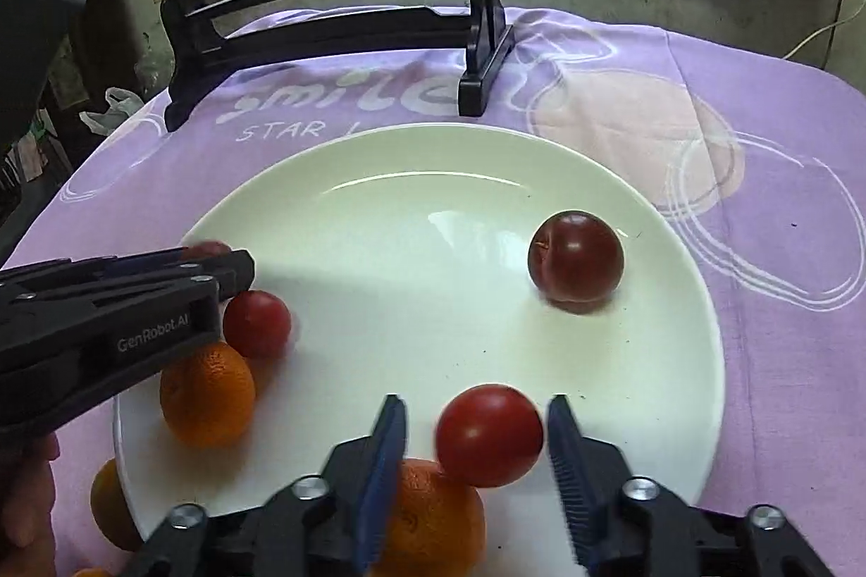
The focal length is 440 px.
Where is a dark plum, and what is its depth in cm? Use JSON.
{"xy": [575, 260], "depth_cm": 16.7}
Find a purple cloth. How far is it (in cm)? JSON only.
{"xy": [793, 311], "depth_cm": 17.5}
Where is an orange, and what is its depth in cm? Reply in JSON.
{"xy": [430, 530], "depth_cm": 10.5}
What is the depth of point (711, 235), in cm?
20.8
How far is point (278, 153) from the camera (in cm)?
27.9
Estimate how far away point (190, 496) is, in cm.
13.3
